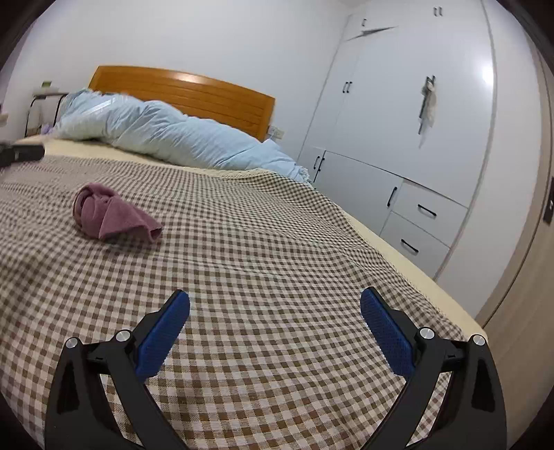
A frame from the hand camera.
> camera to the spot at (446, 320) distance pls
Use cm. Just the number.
25.2
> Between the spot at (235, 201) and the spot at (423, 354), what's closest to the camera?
spot at (423, 354)
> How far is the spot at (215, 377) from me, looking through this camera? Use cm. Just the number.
12.3
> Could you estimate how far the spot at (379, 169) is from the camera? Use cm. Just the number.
115.9
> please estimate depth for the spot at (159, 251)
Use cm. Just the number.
23.2
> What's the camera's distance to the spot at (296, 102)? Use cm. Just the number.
181.0
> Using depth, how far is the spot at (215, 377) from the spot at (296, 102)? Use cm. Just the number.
216.8
